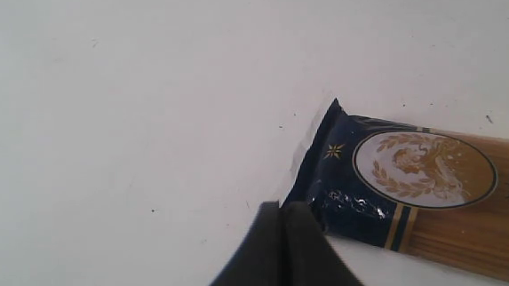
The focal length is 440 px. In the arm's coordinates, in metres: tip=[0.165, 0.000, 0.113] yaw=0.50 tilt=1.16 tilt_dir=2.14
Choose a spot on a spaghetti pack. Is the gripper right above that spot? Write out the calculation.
Spaghetti pack: at (457, 208)
Going straight down, the gripper lands: below the image
Gap right in the image ≈ 0.074 m
Gap up in the image ≈ 0.062 m
Image right, in the arm's axes = (cos(yaw), sin(yaw)) = (cos(0.50), sin(0.50)) = (0.878, 0.479)
Image up, in the arm's axes = (-sin(yaw), cos(yaw)) = (-0.479, 0.878)
Move = gap right × image right + gap up × image up = 0.074 × (0.878, 0.479) + 0.062 × (-0.479, 0.878) = (0.035, 0.090) m
Goal = tip + move = (0.165, 0.000) + (0.035, 0.090) = (0.200, 0.090) m
Length of the move = √(0.035² + 0.090²) = 0.097 m
Lined up (within 0.02 m)? 0.097 ≥ 0.02, so no
